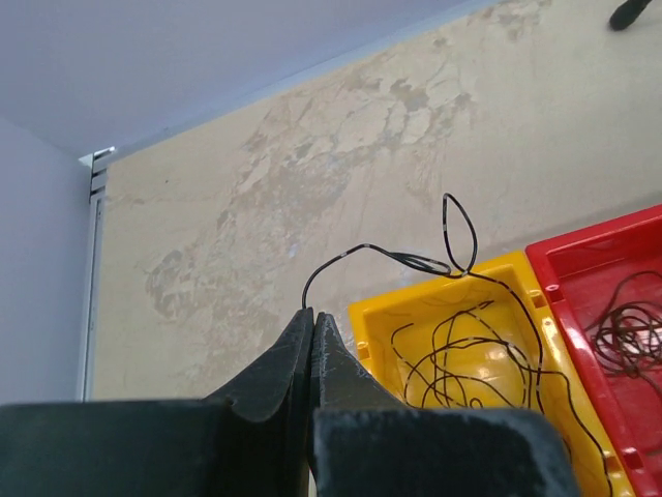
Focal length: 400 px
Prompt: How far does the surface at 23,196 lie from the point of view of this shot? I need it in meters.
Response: 0.478

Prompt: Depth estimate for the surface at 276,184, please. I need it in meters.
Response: 0.429

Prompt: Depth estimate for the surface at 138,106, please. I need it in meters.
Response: 0.506

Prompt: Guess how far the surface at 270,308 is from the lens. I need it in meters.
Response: 0.383

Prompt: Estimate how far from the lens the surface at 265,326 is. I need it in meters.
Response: 0.378

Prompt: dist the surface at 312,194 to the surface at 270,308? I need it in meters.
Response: 0.121

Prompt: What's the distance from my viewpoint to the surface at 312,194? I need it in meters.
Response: 0.411

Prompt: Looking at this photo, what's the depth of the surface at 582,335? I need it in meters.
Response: 0.224

